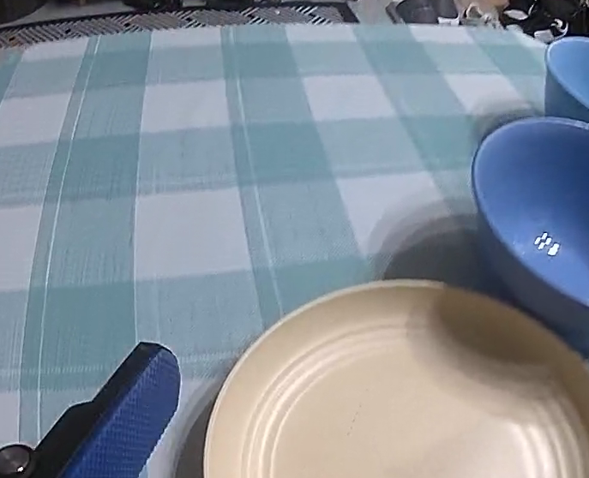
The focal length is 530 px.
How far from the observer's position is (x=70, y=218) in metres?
0.42

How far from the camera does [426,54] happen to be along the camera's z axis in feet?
2.11

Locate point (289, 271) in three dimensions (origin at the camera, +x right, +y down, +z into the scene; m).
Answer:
(-0.004, 0.025, 0.398)

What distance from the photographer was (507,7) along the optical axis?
196.1 centimetres

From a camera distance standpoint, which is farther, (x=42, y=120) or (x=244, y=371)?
(x=42, y=120)

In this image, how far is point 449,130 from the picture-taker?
0.53 m

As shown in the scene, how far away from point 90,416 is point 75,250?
0.34 metres

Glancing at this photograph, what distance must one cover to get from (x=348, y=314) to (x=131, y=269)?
6.77 inches

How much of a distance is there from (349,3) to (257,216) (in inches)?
71.55

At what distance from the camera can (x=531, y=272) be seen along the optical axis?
0.28 metres

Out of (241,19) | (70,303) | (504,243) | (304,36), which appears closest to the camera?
(504,243)

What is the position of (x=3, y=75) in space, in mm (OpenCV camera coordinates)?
(-372, -188, 560)

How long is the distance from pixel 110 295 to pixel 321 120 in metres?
0.28

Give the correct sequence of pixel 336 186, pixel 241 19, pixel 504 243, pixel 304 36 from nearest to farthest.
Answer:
pixel 504 243 → pixel 336 186 → pixel 304 36 → pixel 241 19

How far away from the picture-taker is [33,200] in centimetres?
42.9

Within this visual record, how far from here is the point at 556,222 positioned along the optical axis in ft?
1.33

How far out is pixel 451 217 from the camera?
447 mm

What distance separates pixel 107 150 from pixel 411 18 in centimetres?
164.0

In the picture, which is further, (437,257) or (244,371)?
(437,257)

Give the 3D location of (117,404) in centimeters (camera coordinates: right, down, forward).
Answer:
(-3.6, 3.3, 9.8)

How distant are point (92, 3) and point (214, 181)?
1.84 m

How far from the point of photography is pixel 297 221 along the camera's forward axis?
43.5cm

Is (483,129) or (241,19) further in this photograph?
(241,19)
